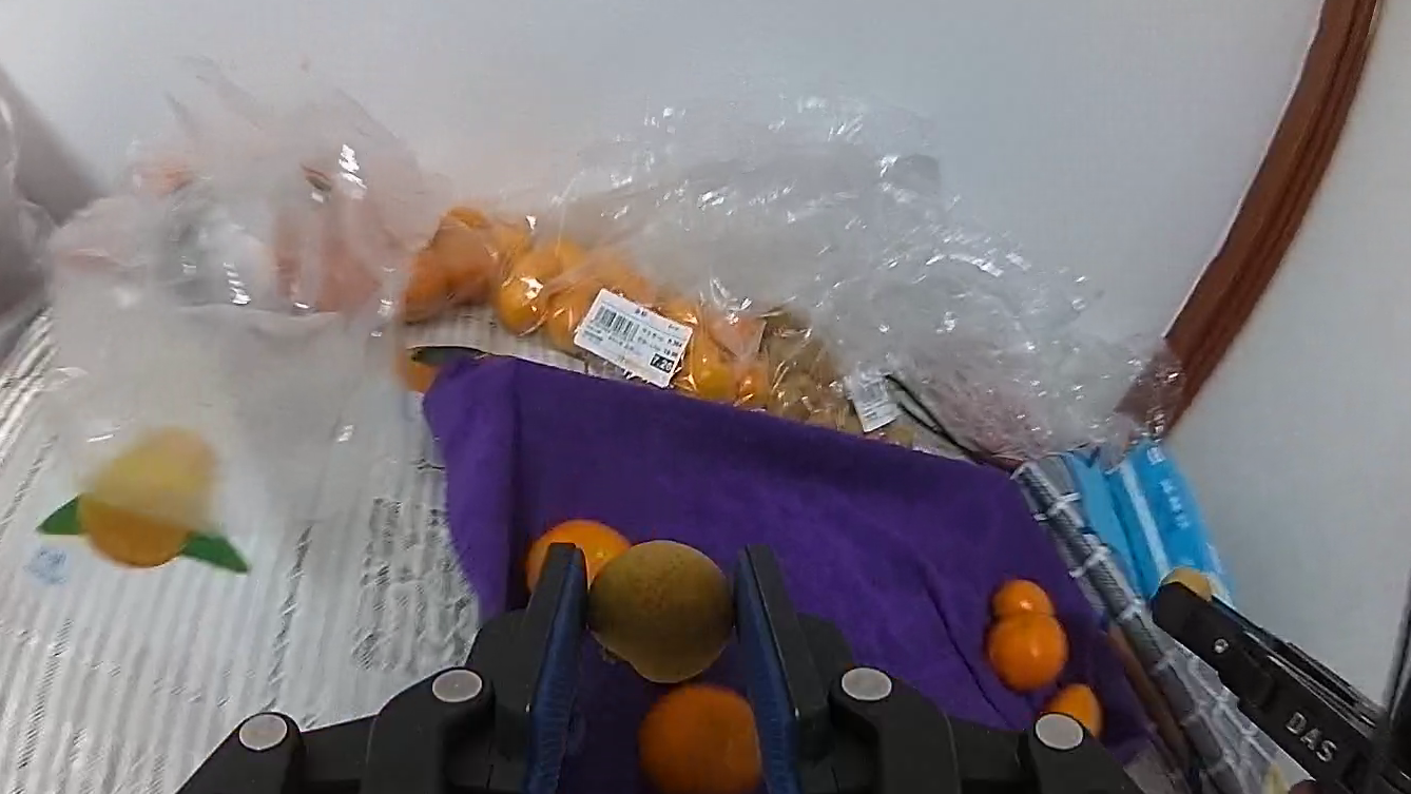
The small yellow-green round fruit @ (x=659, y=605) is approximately 2.8 centimetres in width.
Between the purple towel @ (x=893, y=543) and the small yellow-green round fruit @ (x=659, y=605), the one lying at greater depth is the purple towel.
